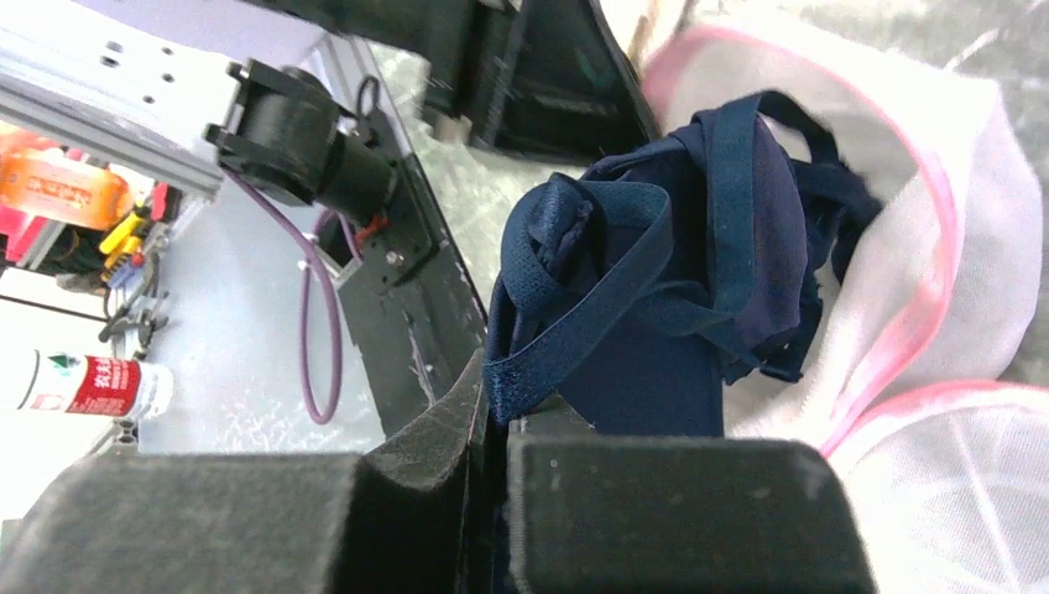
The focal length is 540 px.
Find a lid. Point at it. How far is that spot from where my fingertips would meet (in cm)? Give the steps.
Where the fingertips would meet: pixel (513, 362), depth ~ 14.9 cm
Lid: pixel (20, 359), depth ~ 51.9 cm
Forward = object depth - fingertip depth = 51.9 - 14.9 = 37.0 cm
Right of the fingertips ~ -49.6 cm
Down from the fingertips ~ 4.5 cm
Total distance = sqrt(forward**2 + right**2 + down**2) = sqrt(37.0**2 + (-49.6)**2 + 4.5**2) = 62.0 cm
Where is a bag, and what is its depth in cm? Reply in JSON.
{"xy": [603, 265], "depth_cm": 11.5}
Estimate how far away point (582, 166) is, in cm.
21.5
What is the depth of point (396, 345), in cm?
42.7
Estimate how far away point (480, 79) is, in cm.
18.2
